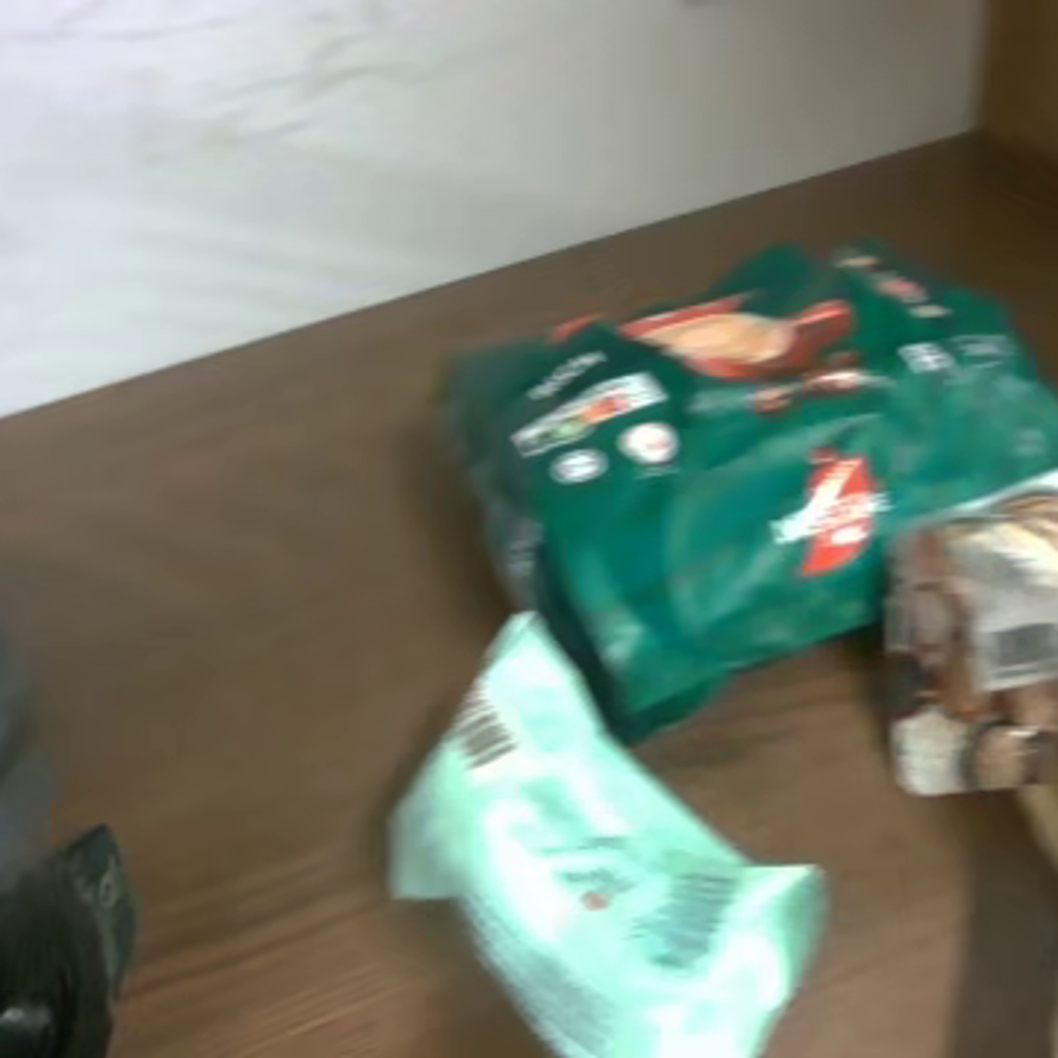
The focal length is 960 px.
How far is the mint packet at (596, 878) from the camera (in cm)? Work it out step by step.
True size: about 6.4 cm
Edges: (503, 984), (671, 795)
Size in the image = sqrt((671 - 503)^2 + (984 - 795)^2) = 253 px
Depth = focal length * true size / size in the image = 960 * 6.4 / 253 = 24.3 cm
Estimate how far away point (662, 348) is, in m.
0.342
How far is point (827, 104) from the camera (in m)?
0.656
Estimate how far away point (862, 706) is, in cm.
30.5
